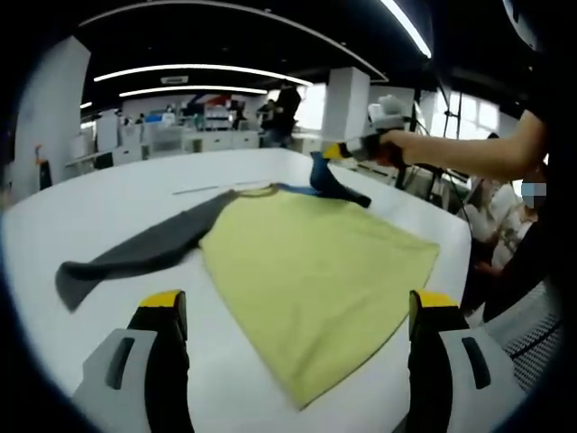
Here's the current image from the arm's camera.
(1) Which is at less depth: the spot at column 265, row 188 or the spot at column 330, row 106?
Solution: spot at column 265, row 188
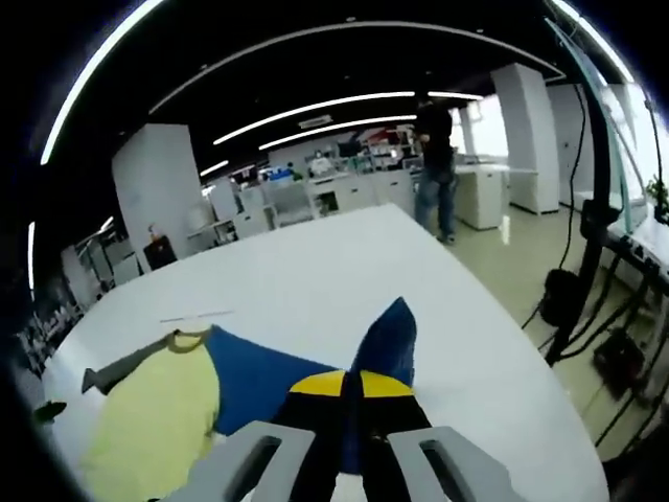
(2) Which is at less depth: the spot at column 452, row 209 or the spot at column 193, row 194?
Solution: spot at column 452, row 209
